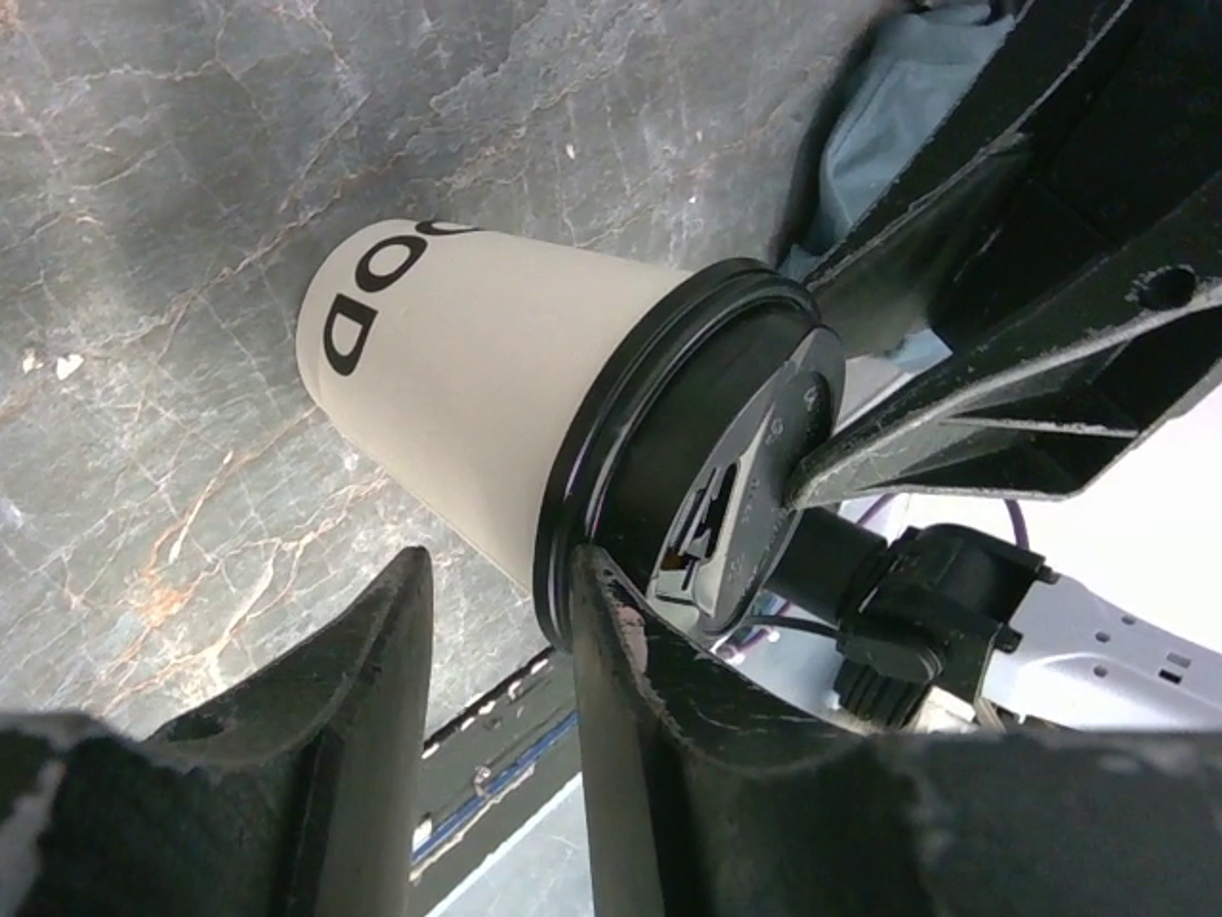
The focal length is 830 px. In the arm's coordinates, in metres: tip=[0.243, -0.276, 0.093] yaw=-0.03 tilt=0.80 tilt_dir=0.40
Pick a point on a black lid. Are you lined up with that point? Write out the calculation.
Black lid: at (722, 373)
Where the gripper would land if lowered straight down: (233, 380)
Error right in the image: about 0.040 m
Error up in the image: about 0.030 m
Image right, in the arm's axes = (cos(yaw), sin(yaw)) = (cos(-0.03), sin(-0.03)) = (1.000, -0.030)
Image up, in the arm's axes = (-sin(yaw), cos(yaw)) = (0.030, 1.000)
Move = error right * image right + error up * image up = 0.040 * (1.000, -0.030) + 0.030 * (0.030, 1.000) = (0.041, 0.029) m
Target = tip + move = (0.243, -0.276) + (0.041, 0.029) = (0.284, -0.247) m
Length of the move = sqrt(0.041^2 + 0.029^2) = 0.050 m
Lined up (within 0.02 m)? 0.050 >= 0.02, so no
